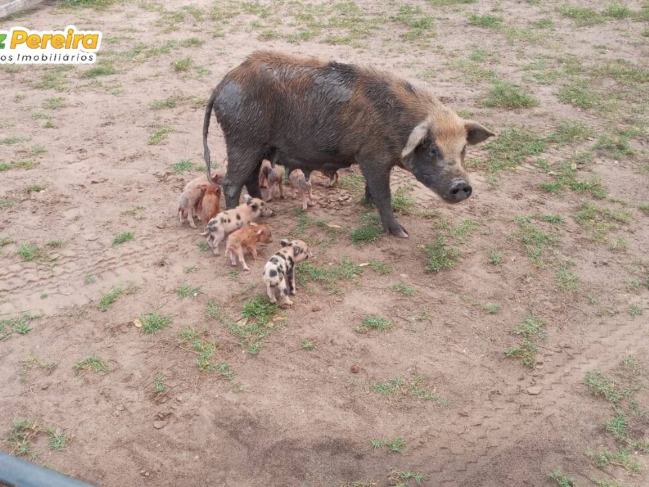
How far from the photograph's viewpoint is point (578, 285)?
17.2ft

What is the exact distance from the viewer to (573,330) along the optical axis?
4.76 metres

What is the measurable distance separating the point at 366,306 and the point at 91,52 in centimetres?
875

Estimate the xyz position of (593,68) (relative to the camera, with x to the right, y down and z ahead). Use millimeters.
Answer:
(4806, -3121, 10068)

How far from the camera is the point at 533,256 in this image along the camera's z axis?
5.61 metres

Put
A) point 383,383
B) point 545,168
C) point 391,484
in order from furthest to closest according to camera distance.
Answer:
point 545,168 → point 383,383 → point 391,484

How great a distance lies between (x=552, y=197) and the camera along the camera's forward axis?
6591 mm

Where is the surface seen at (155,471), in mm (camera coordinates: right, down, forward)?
(-1105, 1490, 3626)

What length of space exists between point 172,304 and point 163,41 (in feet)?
26.4

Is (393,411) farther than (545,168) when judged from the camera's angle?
No

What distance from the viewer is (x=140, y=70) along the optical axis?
993 cm

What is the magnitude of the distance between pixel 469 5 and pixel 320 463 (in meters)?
12.7

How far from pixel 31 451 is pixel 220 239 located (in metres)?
2.48

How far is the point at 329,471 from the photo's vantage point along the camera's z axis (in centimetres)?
360

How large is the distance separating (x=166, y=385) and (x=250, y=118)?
2685mm

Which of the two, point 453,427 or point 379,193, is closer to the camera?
point 453,427

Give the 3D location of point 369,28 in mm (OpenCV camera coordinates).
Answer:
(967, -4648, 12057)

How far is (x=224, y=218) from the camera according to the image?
5.49 meters

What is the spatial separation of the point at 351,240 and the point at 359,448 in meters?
2.51

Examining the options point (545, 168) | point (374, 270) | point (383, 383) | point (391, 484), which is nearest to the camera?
point (391, 484)

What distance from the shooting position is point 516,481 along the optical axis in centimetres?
354

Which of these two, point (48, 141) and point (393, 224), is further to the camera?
point (48, 141)

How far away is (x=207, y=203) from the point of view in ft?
19.1
